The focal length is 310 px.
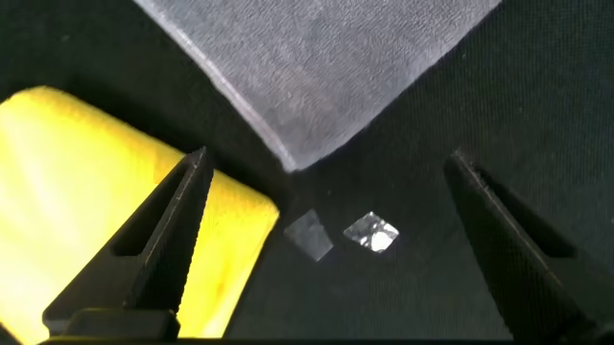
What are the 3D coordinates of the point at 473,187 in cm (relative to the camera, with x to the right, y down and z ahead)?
(5.5, 0.5, 9.8)

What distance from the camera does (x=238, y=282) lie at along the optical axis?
159 millimetres

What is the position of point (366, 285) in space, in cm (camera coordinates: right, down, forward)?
(4.1, 7.1, 19.3)

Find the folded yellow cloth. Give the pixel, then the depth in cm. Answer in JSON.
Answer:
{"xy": [86, 182], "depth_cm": 13.1}

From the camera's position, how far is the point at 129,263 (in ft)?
0.238

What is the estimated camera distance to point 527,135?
6.68 inches

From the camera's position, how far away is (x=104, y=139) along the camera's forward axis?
135 millimetres

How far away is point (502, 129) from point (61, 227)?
8.66 inches

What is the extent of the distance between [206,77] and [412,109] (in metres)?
0.110

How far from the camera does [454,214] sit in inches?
7.14

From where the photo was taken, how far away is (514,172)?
0.175 metres

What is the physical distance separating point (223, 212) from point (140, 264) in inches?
2.91

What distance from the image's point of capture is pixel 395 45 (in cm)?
15.0

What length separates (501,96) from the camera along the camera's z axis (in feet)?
0.539

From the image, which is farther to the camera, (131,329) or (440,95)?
(440,95)

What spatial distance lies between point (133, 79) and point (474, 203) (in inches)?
6.54

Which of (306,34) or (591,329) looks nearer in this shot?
(591,329)

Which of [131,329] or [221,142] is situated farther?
[221,142]
